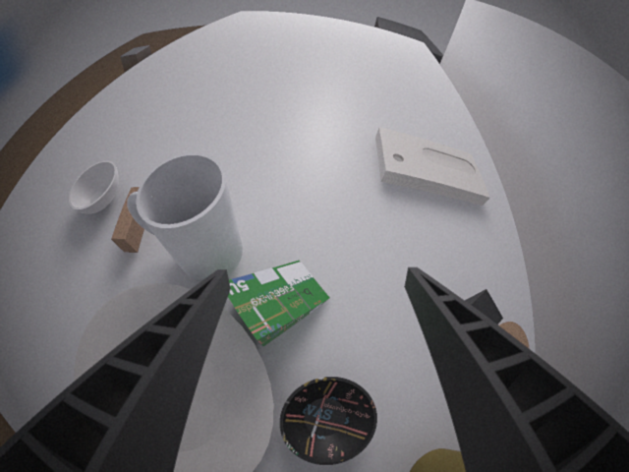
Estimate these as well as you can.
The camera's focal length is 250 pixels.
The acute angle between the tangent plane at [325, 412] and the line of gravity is 90°.
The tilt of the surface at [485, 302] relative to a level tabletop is 0°.
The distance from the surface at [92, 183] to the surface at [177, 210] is 21.3 cm.
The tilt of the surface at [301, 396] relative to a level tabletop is 52°.
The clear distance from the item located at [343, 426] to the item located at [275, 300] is 4.9 cm.
